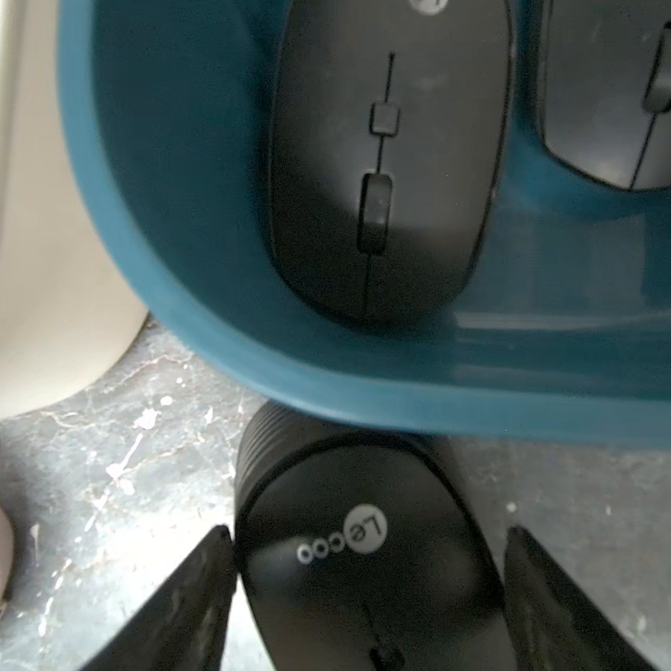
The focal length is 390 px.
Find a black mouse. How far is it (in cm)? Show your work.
Location: (397, 46)
Edges: (271, 131), (500, 151)
Span in the image = sqrt((500 - 271)^2 + (151 - 131)^2) = 230 px
Real span ≈ 5.4 cm
Depth = focal length * real span / span in the image = 390 * 5.4 / 230 = 9.2 cm
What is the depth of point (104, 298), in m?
0.09
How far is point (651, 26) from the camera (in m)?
0.09
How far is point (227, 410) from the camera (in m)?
0.12
